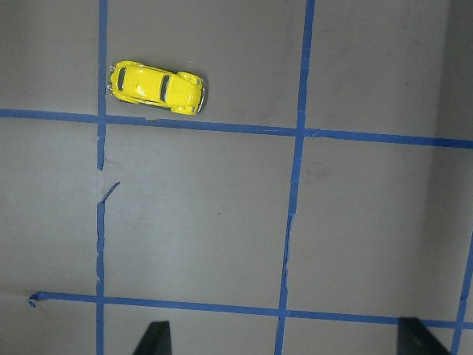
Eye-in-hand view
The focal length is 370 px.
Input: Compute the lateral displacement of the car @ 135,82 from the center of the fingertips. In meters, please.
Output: Best guess: 0.15 meters to the left.
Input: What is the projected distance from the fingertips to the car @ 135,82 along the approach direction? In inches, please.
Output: 11 inches in the pointing direction.
